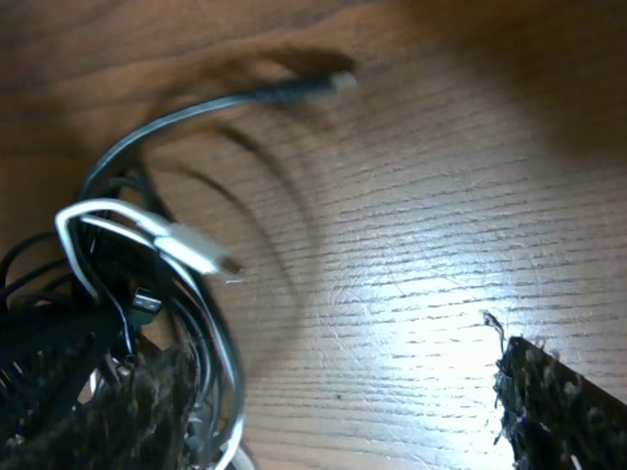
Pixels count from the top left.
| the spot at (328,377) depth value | 19 centimetres. |
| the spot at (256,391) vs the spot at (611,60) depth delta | 10 centimetres. |
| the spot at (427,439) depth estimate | 18 centimetres. |
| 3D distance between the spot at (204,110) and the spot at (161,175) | 4 centimetres. |
